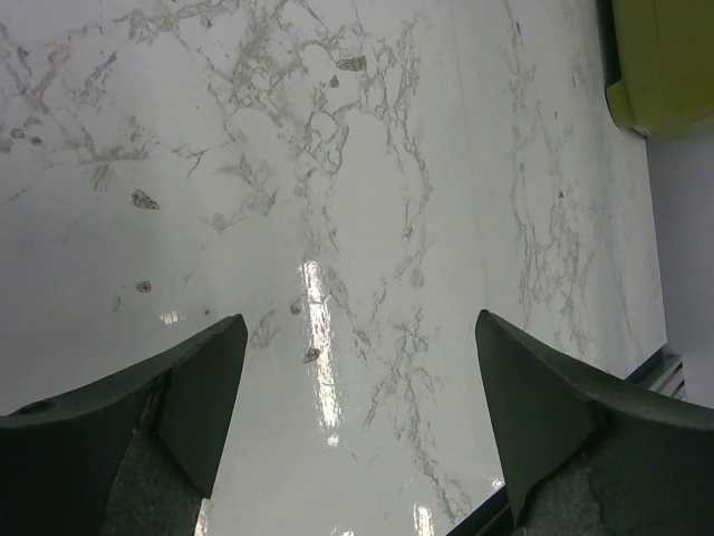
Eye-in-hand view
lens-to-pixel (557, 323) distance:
41.5 centimeters
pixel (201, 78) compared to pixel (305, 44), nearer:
Pixel (201, 78)
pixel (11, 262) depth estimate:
14.1 centimeters
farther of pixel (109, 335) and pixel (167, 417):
Pixel (109, 335)
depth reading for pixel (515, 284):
36.5 centimeters
